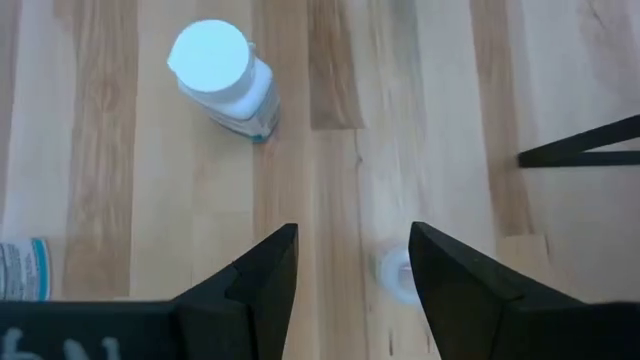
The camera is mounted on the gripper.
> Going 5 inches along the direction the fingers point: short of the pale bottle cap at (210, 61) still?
No.
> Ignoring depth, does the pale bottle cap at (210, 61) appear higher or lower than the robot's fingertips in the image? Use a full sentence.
The pale bottle cap at (210, 61) is higher in the image.
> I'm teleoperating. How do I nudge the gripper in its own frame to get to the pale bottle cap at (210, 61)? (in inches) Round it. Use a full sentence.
The gripper should go 3 inches left, 2 inches up and 3 inches forward.
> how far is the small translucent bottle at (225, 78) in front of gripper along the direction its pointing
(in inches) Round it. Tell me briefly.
3 inches or so.
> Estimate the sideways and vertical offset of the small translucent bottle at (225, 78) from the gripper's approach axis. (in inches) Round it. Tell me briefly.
The gripper should go 2 inches left and 2 inches up.
